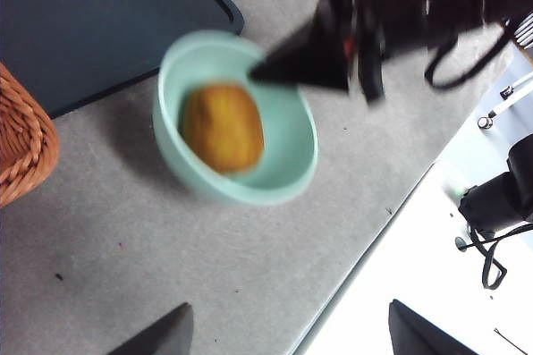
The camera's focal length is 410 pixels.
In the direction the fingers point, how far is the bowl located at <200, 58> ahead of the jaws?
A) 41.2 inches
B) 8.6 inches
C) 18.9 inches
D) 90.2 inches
B
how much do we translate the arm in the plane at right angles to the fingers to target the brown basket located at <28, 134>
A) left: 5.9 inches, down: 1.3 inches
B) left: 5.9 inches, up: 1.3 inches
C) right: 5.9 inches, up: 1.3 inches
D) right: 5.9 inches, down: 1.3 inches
B
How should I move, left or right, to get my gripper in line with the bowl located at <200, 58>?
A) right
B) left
B
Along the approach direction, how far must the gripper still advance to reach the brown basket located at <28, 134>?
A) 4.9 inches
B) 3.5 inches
A
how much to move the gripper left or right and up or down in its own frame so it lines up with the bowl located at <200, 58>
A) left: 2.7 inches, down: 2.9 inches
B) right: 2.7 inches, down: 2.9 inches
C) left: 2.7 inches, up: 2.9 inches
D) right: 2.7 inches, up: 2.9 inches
C
